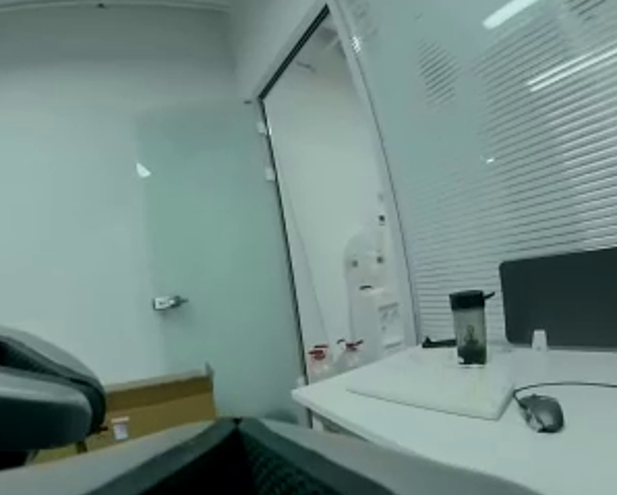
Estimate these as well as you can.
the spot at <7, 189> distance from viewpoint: 1.39 meters
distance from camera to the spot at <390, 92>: 1.22 meters
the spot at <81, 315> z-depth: 1.53 meters
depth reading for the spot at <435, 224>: 1.12 meters
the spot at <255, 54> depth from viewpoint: 2.09 meters
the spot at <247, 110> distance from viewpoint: 2.16 meters
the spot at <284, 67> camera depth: 1.91 meters
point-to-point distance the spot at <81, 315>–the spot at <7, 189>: 0.98 meters
